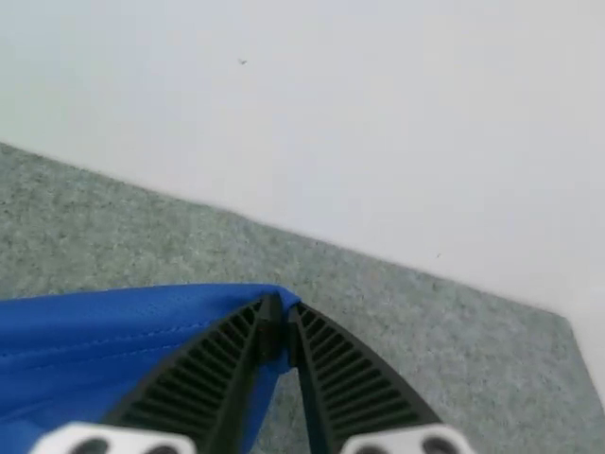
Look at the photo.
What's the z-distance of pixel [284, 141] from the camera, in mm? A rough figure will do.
About 301 mm
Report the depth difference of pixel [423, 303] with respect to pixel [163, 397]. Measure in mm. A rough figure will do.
About 305 mm
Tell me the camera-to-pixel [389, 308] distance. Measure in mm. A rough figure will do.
About 368 mm
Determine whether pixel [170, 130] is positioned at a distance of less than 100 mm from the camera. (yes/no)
No
